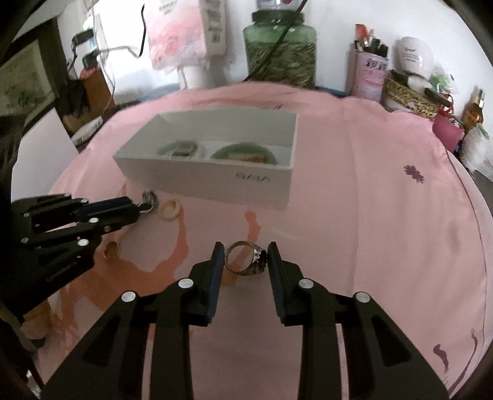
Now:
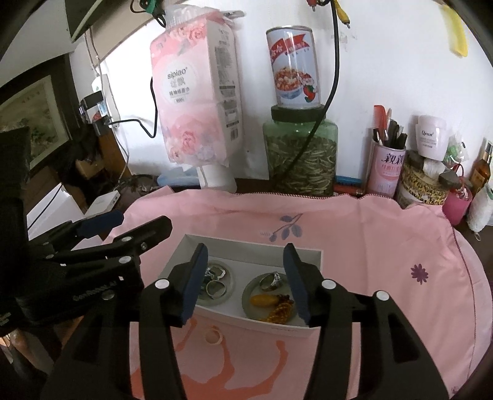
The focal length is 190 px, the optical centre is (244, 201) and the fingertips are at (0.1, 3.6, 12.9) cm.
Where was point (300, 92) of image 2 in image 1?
out of view
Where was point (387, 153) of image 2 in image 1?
[368, 58]
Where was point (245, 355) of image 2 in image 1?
[205, 230]
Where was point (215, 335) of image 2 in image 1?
[172, 208]
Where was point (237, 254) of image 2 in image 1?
[209, 127]
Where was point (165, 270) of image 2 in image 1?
[131, 141]
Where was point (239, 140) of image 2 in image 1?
[221, 46]
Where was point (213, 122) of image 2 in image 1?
[196, 25]
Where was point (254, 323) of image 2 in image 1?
[221, 168]
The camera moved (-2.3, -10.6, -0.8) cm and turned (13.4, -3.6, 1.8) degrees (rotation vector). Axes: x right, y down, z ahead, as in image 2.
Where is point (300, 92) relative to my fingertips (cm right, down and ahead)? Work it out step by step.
Match in image 1: out of view, so can't triangulate
Depth ~ 20.3 cm
Right of the camera ~ 7.1 cm
Down from the camera ~ -13.8 cm
From the fingertips = (right, down, depth) - fingertips = (7.1, -13.8, 20.3) - (0.1, 3.6, 12.9) = (7.0, -17.4, 7.4) cm
Would closing now pinch that exact spot? no
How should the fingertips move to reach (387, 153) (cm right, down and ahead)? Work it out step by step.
Match in image 1: (368, 58)
Lens distortion: too large to triangulate
Depth ~ 22.2 cm
Right of the camera ~ 21.8 cm
Down from the camera ~ -7.3 cm
From the fingertips = (right, down, depth) - fingertips = (21.8, -7.3, 22.2) - (0.1, 3.6, 12.9) = (21.7, -10.9, 9.3) cm
Would closing now pinch that exact spot? no
